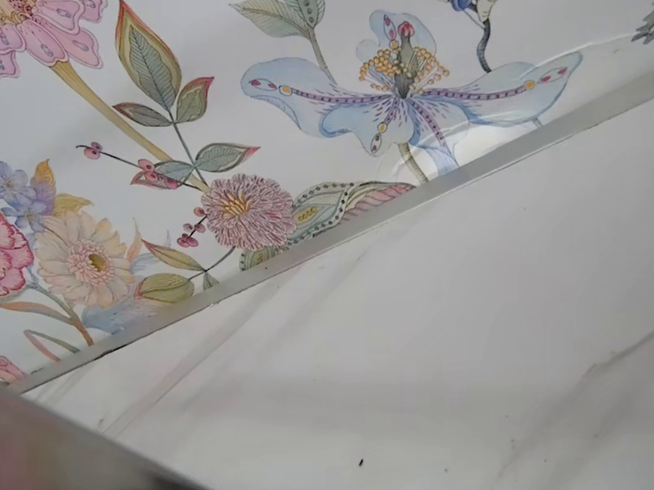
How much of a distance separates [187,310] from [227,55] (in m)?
0.264

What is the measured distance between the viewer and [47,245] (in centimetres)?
55.2

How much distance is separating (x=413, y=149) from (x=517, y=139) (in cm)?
8.0

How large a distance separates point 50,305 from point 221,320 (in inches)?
10.17

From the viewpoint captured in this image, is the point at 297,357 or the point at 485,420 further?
the point at 297,357

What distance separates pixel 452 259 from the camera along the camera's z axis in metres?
0.363

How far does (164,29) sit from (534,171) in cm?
27.3

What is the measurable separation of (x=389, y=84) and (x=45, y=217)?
1.161 ft

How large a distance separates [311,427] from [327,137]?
0.212 meters

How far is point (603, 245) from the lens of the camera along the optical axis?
0.302 m

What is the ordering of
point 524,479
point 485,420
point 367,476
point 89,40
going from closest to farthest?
point 524,479
point 485,420
point 367,476
point 89,40

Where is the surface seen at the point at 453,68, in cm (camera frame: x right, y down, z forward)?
(9.2, -12.2, 39.4)

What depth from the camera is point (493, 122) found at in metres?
0.414

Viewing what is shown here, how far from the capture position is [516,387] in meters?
0.289

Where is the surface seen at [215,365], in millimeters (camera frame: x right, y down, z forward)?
(-93, 92, 458)

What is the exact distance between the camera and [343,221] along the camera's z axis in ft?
1.618

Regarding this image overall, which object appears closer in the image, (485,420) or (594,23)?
(485,420)

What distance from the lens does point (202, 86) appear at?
1.368 ft

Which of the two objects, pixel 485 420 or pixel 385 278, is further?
pixel 385 278

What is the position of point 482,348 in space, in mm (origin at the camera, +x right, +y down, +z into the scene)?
(88, 54, 314)

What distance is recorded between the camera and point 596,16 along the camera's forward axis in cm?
35.7

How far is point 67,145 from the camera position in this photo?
0.464m

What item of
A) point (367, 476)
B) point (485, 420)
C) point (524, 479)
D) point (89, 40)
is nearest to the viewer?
point (524, 479)
